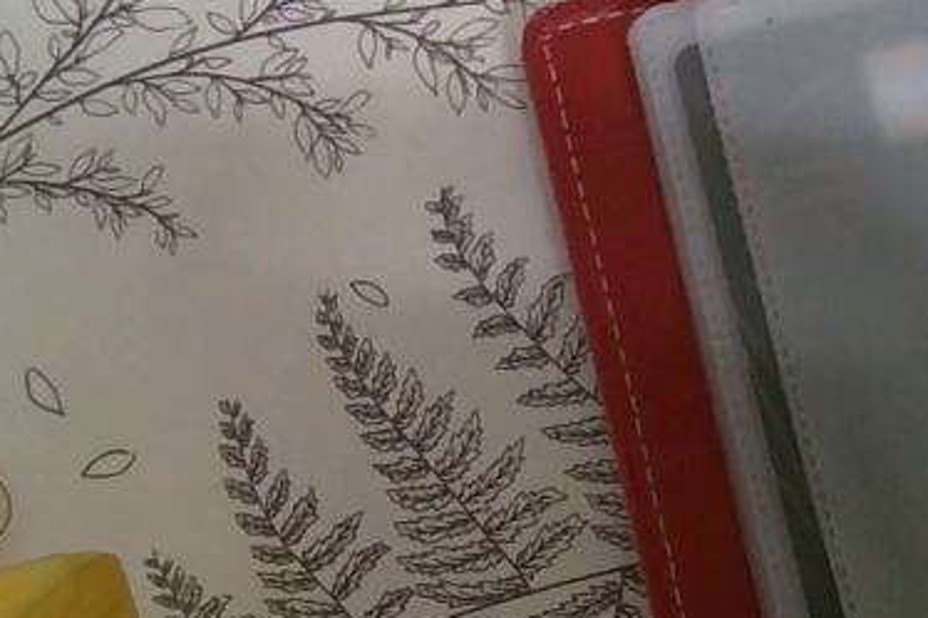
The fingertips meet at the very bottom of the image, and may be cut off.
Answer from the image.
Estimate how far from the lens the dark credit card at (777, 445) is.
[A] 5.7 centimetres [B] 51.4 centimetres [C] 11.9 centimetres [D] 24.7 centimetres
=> C
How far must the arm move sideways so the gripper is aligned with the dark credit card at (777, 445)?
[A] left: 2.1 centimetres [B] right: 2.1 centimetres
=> B
